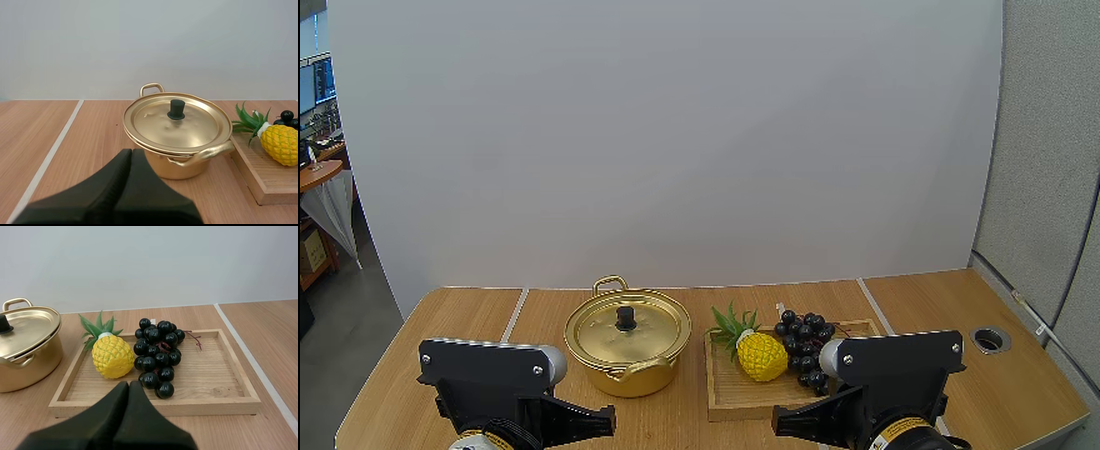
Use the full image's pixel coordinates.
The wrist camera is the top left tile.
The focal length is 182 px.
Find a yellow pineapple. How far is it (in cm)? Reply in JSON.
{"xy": [279, 142], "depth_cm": 27.4}
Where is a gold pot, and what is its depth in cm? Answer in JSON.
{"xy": [179, 135], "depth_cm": 25.1}
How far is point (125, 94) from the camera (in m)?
0.48
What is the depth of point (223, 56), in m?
0.45
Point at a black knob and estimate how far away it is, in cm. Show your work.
Position in the image: (176, 110)
Opposite edges: (175, 120), (176, 99)
Apparent span = √((176 - 175)² + (120 - 99)²) = 21 px
Actual span ≈ 3.2 cm
Distance from the camera = focal length × actual span / apparent span = 182 × 3.2 / 21 = 27.7 cm
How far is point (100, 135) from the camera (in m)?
0.36
